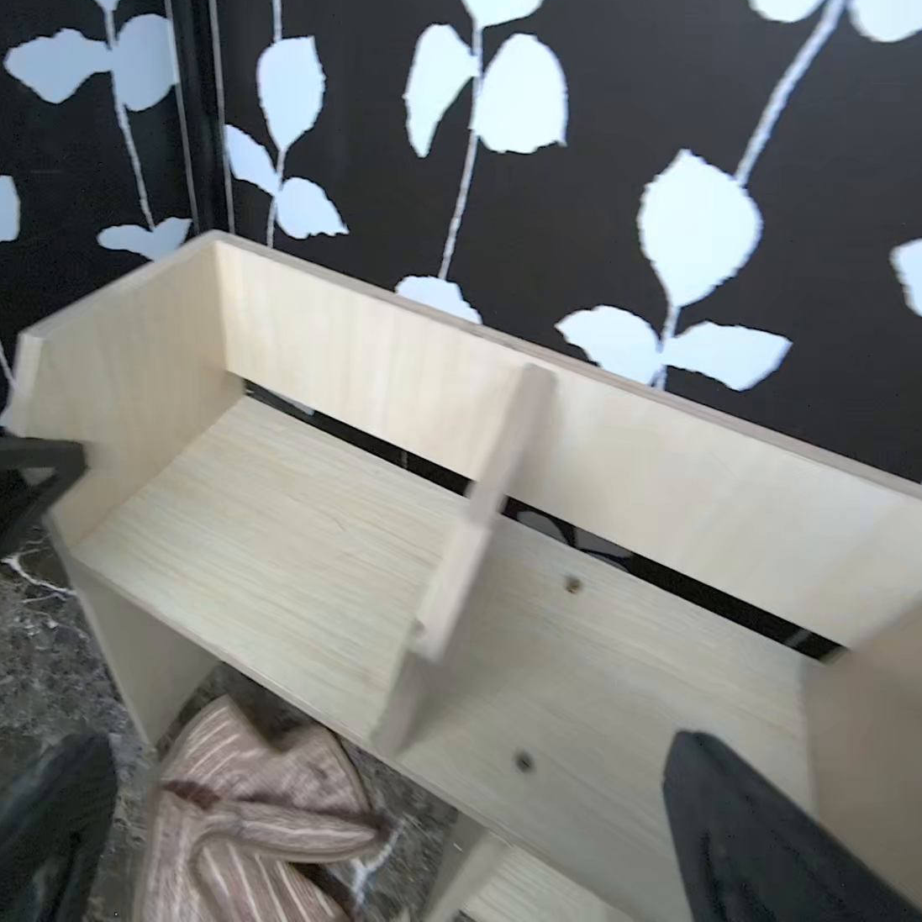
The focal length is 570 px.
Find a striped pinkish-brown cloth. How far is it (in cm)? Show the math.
Pixel: (257, 808)
Endpoints: (154, 804), (375, 847)
Size in the image = √((375 − 154)² + (847 − 804)²) = 225 px
True size ≈ 17.2 cm
Distance from the camera = focal length × true size / size in the image = 570 × 17.2 / 225 = 43.6 cm
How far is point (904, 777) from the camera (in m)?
0.210
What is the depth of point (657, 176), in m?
0.383
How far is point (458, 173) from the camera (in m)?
0.468
